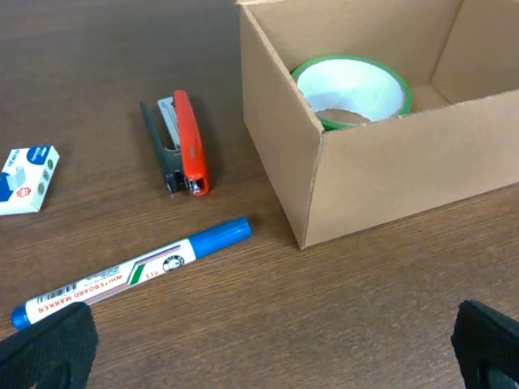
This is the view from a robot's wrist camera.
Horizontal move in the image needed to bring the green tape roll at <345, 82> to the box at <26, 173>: left.
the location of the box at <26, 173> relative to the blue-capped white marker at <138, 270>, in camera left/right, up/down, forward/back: 9.3 cm left, 5.8 cm up and 4.0 cm forward
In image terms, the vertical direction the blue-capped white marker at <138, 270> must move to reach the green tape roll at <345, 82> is up.
